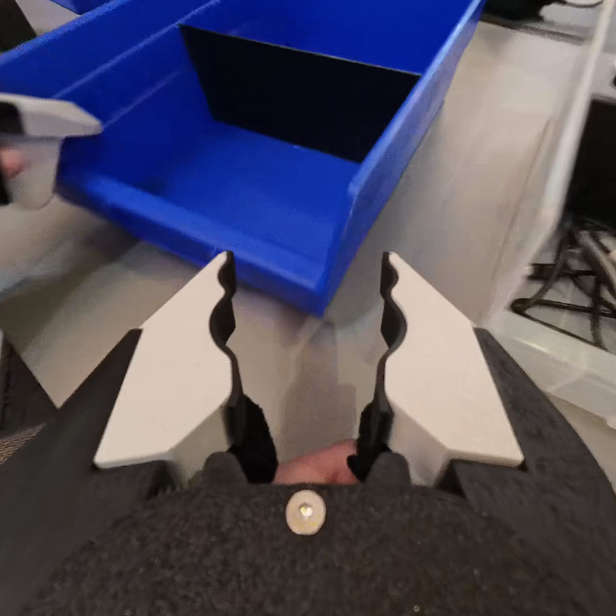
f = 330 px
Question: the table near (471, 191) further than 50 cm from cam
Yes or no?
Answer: No

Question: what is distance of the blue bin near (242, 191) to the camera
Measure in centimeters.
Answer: 25.4

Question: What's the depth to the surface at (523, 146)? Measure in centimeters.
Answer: 26.8

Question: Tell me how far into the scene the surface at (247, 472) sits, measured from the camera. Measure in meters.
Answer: 0.161

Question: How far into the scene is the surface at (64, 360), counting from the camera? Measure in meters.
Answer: 0.196

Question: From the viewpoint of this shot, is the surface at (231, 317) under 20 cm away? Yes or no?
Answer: Yes

